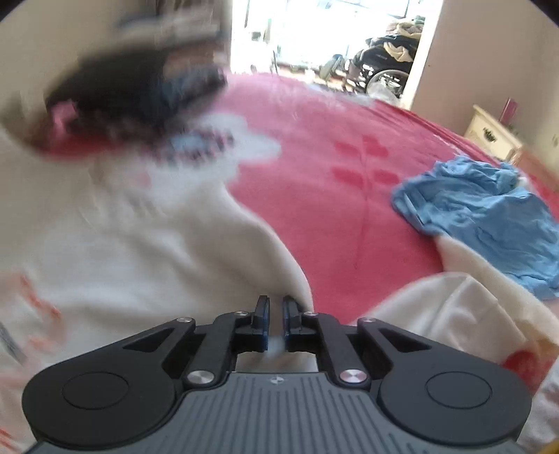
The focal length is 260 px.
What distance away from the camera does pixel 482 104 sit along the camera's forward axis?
3.419 ft

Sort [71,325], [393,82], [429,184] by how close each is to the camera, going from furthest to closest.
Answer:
[393,82] → [429,184] → [71,325]

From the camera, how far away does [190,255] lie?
7.35 inches

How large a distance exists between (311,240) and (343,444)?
186 millimetres

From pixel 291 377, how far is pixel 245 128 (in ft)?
1.130

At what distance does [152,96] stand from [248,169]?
18.4 centimetres

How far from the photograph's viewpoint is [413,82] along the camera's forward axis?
118.2cm

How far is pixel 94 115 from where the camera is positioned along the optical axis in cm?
28.9

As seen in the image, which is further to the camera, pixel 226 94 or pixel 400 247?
pixel 226 94

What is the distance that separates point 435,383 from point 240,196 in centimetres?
22.2

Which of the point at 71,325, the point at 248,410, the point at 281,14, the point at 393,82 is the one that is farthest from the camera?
the point at 281,14

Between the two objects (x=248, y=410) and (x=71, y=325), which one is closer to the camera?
(x=248, y=410)

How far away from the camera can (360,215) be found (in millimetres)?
249

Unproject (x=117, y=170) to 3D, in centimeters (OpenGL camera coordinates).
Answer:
(-18.5, 7.6, -24.9)

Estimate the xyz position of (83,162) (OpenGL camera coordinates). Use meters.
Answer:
(-0.250, 0.096, -0.253)

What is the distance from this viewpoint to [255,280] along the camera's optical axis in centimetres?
15.4

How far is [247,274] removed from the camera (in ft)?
0.514

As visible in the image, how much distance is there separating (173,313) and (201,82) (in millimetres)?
370

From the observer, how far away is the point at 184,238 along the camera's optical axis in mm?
198

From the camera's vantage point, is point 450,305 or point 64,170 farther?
point 64,170

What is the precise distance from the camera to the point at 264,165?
0.929 ft

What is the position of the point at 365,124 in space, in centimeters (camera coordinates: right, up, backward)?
(15.5, 20.4, -42.4)

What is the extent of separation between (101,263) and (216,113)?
0.965 feet
